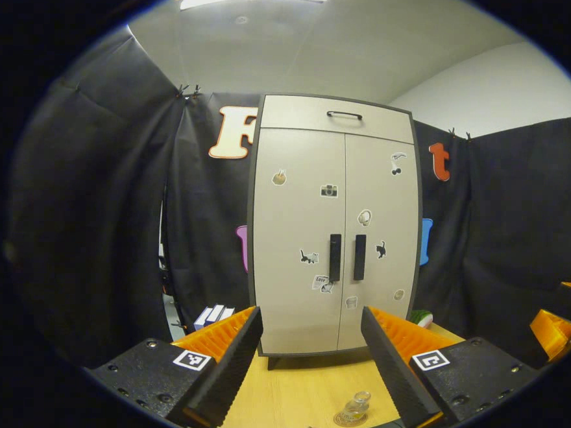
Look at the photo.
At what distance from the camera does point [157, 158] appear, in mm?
739 mm
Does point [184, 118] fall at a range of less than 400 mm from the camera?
no
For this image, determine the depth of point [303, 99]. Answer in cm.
55.8 cm
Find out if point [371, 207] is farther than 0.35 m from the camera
yes
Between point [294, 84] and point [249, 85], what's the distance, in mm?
574 mm
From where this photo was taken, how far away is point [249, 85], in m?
2.139 m
